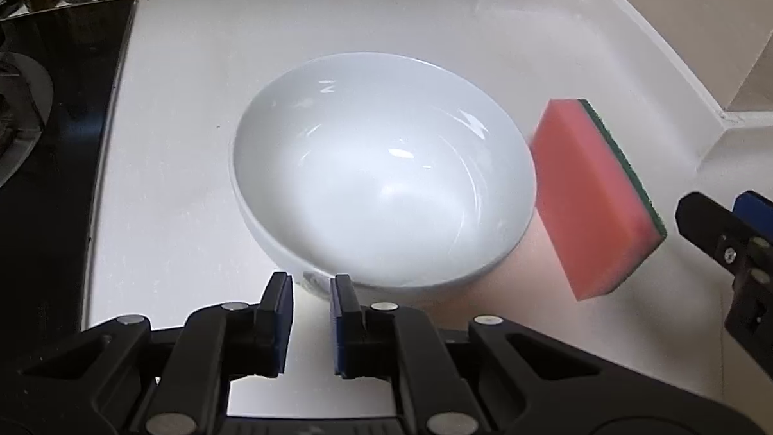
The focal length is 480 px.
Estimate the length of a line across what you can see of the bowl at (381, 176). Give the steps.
Actual size ≈ 15.2 cm
Opposite edges: (230, 162), (535, 193)
Apparent size = √((535 − 230)² + (193 − 162)²) = 307 px
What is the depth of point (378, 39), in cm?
41.7
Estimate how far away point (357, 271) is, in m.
0.263
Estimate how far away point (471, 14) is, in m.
0.459
